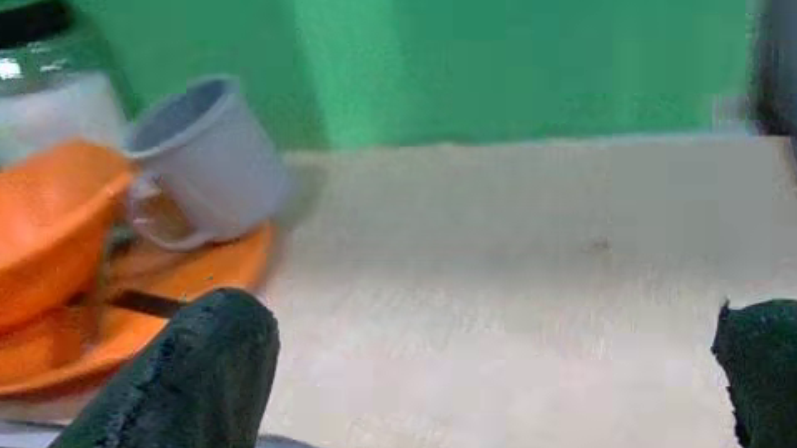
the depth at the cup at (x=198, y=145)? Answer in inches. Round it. 16 in
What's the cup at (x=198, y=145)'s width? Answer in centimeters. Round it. 10 cm
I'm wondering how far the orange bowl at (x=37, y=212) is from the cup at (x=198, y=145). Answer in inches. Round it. 7 in
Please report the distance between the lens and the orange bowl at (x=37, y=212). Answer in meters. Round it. 0.48 m
